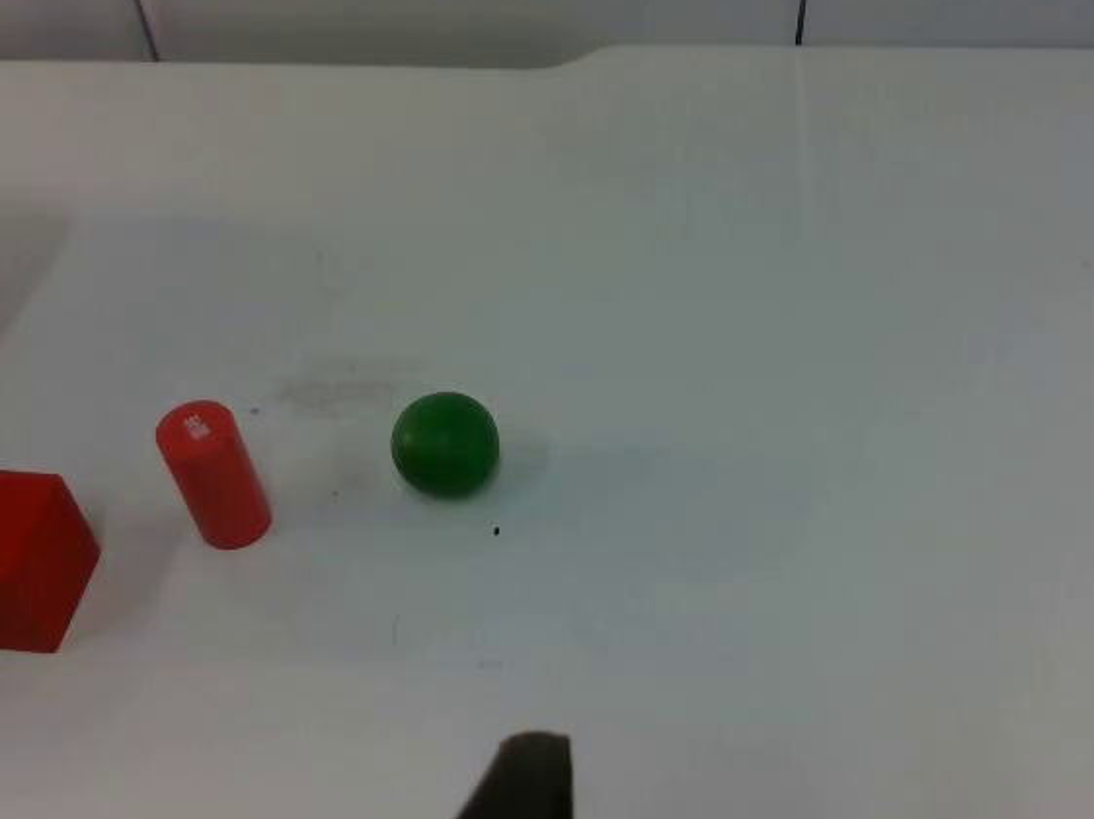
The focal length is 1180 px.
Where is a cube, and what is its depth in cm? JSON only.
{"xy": [39, 556], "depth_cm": 43.3}
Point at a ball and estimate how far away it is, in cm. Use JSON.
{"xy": [445, 445], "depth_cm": 47.5}
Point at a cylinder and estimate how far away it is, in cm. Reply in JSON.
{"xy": [217, 476], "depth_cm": 44.8}
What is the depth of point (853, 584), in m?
0.472
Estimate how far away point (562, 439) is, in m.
0.522
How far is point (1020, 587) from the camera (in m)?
0.471
